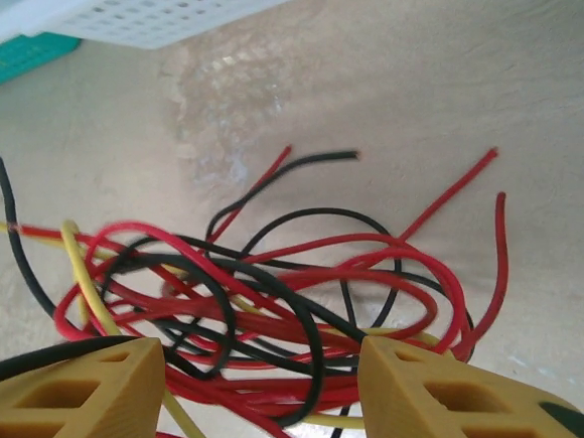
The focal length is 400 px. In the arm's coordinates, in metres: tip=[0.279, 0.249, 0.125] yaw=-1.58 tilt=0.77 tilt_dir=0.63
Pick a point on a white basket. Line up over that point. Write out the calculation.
White basket: at (142, 4)
Where the gripper would land: (378, 309)
Error right in the picture ≈ -0.087 m
Error up in the picture ≈ 0.144 m
Picture right, in the arm's axes = (cos(yaw), sin(yaw)) = (cos(-1.58), sin(-1.58)) = (-0.009, -1.000)
Picture up, in the arm's axes = (-sin(yaw), cos(yaw)) = (1.000, -0.009)
Move = error right × picture right + error up × picture up = -0.087 × (-0.009, -1.000) + 0.144 × (1.000, -0.009) = (0.145, 0.086) m
Goal = tip + move = (0.279, 0.249) + (0.145, 0.086) = (0.424, 0.335) m
Length of the move = √(0.145² + 0.086²) = 0.169 m
Already lined up (within 0.02 m)? 0.169 ≥ 0.02, so no
